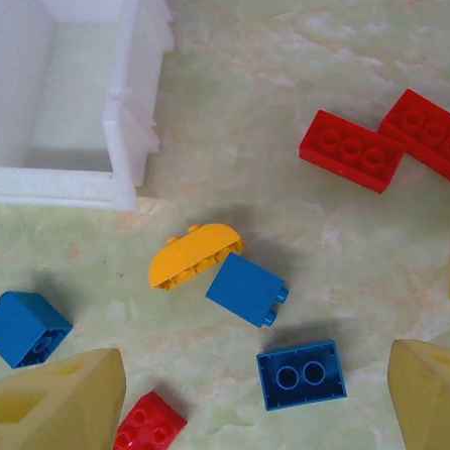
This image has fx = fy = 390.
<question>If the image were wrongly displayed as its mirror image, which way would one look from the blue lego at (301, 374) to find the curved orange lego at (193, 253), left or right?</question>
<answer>right</answer>
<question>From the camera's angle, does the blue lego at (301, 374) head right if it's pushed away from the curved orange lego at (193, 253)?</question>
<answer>yes</answer>
